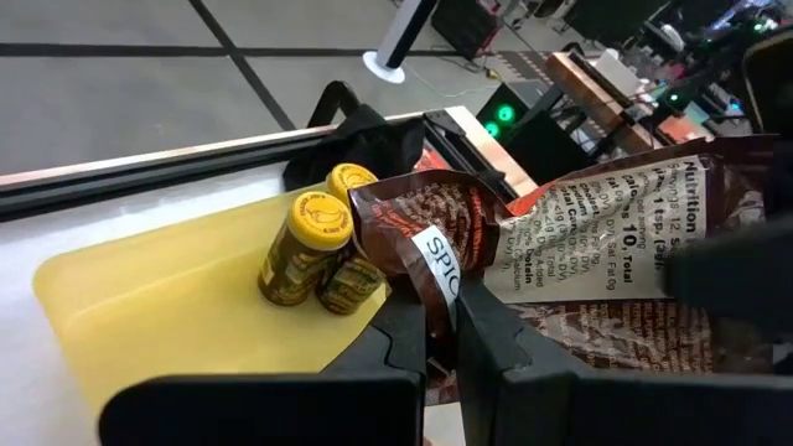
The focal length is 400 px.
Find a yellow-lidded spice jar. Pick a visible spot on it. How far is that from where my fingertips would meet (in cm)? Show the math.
Where the fingertips would meet: at (436, 297), depth ≈ 11.0 cm
Yellow-lidded spice jar: at (315, 231), depth ≈ 28.9 cm
Forward = object depth − fingertip depth = 28.9 − 11.0 = 17.9 cm
Right of the fingertips ≈ -7.1 cm
Down from the fingertips ≈ -1.6 cm
Total distance = √(forward² + right² + down²) = √(17.9² + (-7.1)² + (-1.6)²) = 19.3 cm
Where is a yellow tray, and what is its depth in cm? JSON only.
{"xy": [157, 310], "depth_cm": 31.2}
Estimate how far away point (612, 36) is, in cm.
368.6
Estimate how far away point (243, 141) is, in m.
0.446
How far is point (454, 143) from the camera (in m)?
0.672
